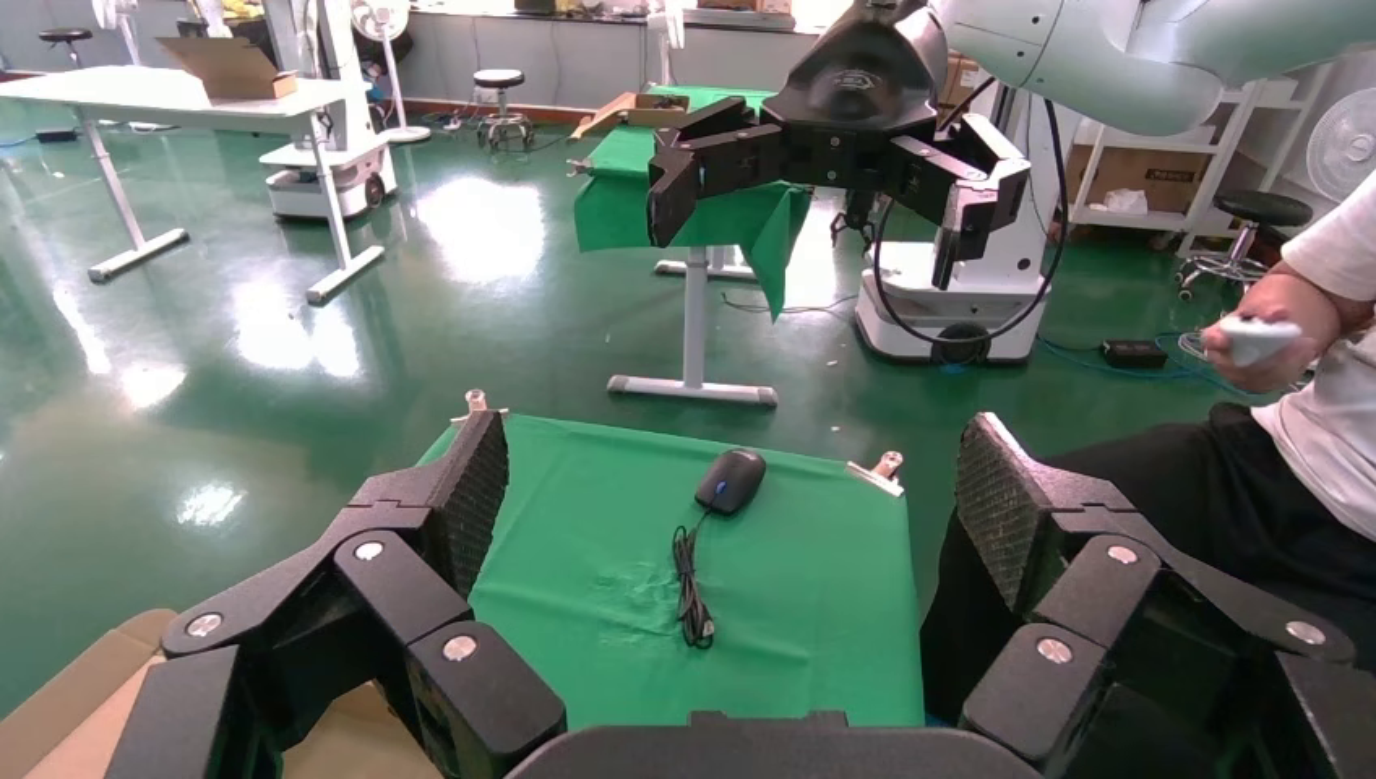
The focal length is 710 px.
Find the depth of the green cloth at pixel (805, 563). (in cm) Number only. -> 77.2
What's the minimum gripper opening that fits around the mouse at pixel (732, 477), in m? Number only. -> 0.062
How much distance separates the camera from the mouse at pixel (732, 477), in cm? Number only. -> 84.4
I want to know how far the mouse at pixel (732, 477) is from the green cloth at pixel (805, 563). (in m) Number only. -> 0.135
